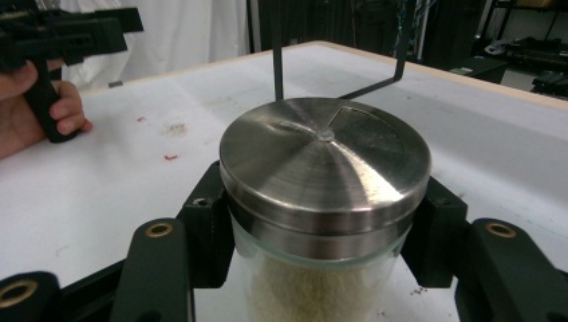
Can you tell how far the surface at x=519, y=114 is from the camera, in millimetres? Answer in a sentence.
The depth of the surface at x=519, y=114 is 296 mm.

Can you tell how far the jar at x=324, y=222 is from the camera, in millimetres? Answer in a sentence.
The depth of the jar at x=324, y=222 is 59 mm.

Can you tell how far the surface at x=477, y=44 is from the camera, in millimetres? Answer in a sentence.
The depth of the surface at x=477, y=44 is 2625 mm.

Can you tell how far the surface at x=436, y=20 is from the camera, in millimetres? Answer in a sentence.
The depth of the surface at x=436, y=20 is 2082 mm.

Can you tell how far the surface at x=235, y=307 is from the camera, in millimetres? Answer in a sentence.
The depth of the surface at x=235, y=307 is 142 mm.

